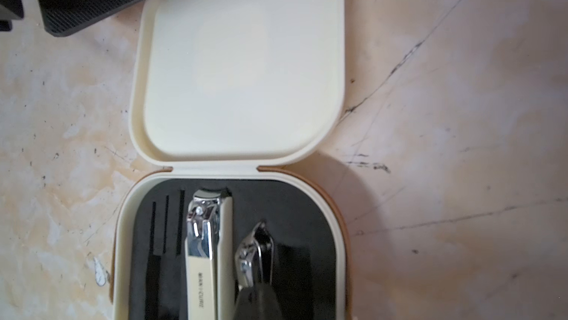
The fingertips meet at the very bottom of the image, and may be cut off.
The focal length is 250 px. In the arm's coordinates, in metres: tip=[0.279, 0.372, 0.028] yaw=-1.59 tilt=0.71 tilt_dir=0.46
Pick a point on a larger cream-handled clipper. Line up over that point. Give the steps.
Larger cream-handled clipper: at (205, 266)
Spot straight below the gripper: (268, 295)
Gap right in the image ≈ -0.019 m
Gap up in the image ≈ 0.014 m
Image right, in the arm's axes = (cos(yaw), sin(yaw)) = (cos(-1.59), sin(-1.59)) = (-0.019, -1.000)
Image up, in the arm's axes = (-sin(yaw), cos(yaw)) = (1.000, -0.019)
Move = gap right × image right + gap up × image up = -0.019 × (-0.019, -1.000) + 0.014 × (1.000, -0.019) = (0.014, 0.019) m
Target = tip + move = (0.279, 0.372) + (0.014, 0.019) = (0.293, 0.391) m
Length of the move = √(0.014² + 0.019²) = 0.024 m
Lined up to begin with (within 0.02 m)? 0.024 ≥ 0.02, so no
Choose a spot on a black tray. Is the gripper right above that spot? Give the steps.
Black tray: at (297, 212)
Spot straight below the gripper: (268, 295)
Gap right in the image ≈ 0.016 m
Gap up in the image ≈ 0.034 m
Image right, in the arm's axes = (cos(yaw), sin(yaw)) = (cos(-1.59), sin(-1.59)) = (-0.019, -1.000)
Image up, in the arm's axes = (-sin(yaw), cos(yaw)) = (1.000, -0.019)
Move = gap right × image right + gap up × image up = 0.016 × (-0.019, -1.000) + 0.034 × (1.000, -0.019) = (0.034, -0.017) m
Target = tip + move = (0.279, 0.372) + (0.034, -0.017) = (0.313, 0.355) m
Length of the move = √(0.034² + (-0.017)²) = 0.038 m
Lined up (within 0.02 m)? 0.038 ≥ 0.02, so no
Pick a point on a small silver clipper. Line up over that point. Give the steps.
Small silver clipper: at (252, 254)
Spot straight below the gripper: (268, 295)
Gap right in the image ≈ 0.000 m
Gap up in the image ≈ 0.019 m
Image right, in the arm's axes = (cos(yaw), sin(yaw)) = (cos(-1.59), sin(-1.59)) = (-0.019, -1.000)
Image up, in the arm's axes = (-sin(yaw), cos(yaw)) = (1.000, -0.019)
Move = gap right × image right + gap up × image up = 0.000 × (-0.019, -1.000) + 0.019 × (1.000, -0.019) = (0.019, 0.000) m
Target = tip + move = (0.279, 0.372) + (0.019, 0.000) = (0.298, 0.372) m
Length of the move = √(0.019² + 0.000²) = 0.019 m
Lined up to begin with (within 0.02 m)? 0.019 < 0.02, so yes
